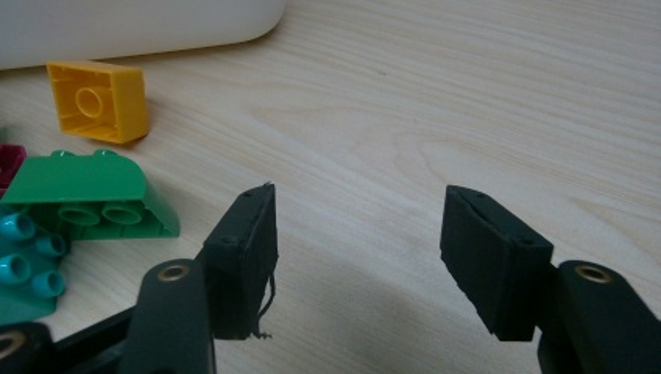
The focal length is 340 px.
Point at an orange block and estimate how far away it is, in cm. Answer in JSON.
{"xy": [97, 88], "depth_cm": 14.7}
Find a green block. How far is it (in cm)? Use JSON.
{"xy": [88, 197], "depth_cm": 11.3}
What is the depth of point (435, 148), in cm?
16.2
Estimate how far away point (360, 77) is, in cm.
19.0
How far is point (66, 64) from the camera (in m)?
0.139
